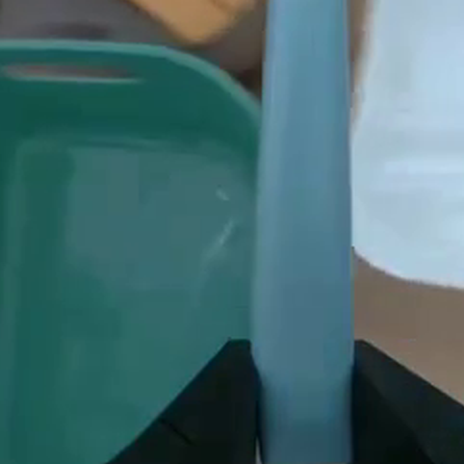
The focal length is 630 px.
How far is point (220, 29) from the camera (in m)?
0.221
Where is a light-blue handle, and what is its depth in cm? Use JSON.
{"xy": [303, 178], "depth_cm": 9.6}
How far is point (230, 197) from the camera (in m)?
0.244
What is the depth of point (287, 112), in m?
0.097
